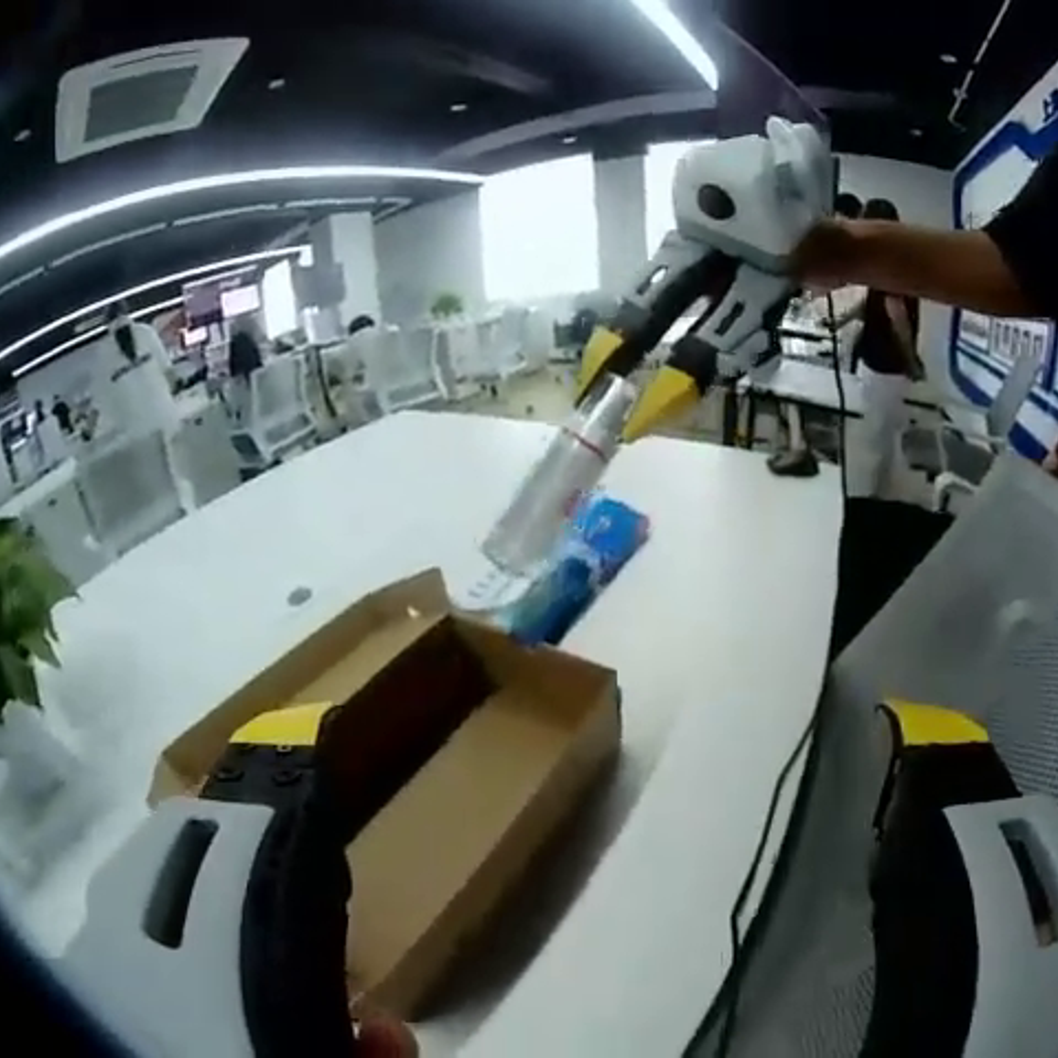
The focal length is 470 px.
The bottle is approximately 31 millimetres in width.
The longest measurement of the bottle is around 120 millimetres.
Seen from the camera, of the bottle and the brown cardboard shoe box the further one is the brown cardboard shoe box.
